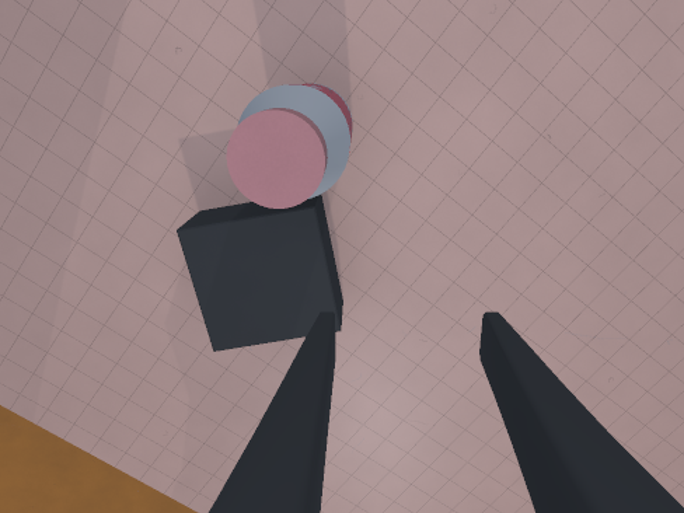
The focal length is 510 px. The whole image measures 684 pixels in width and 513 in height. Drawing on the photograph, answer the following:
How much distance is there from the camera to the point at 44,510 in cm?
63.6

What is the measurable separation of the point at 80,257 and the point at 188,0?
16.2cm

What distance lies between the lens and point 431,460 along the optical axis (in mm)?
361

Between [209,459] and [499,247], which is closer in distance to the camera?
[499,247]

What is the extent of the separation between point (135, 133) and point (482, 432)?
294 mm

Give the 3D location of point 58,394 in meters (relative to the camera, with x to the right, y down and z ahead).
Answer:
(-0.188, 0.092, 0.351)

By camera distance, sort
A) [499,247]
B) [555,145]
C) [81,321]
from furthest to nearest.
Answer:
[81,321] → [499,247] → [555,145]

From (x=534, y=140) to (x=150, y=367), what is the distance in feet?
0.916

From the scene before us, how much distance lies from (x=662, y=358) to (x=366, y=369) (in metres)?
0.197

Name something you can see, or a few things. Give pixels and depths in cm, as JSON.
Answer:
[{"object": "box", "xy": [261, 271], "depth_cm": 27.2}, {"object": "bottle", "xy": [290, 145], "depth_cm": 15.6}]

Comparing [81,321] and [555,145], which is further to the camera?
[81,321]

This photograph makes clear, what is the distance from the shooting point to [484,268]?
31.3 centimetres

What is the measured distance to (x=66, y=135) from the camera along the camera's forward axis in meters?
0.295

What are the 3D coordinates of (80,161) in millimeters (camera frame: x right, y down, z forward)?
(-148, -54, 300)

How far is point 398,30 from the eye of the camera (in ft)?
0.889

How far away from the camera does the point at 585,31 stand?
0.268m

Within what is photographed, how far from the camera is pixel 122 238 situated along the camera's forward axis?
0.314m

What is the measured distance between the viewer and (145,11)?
0.896 feet
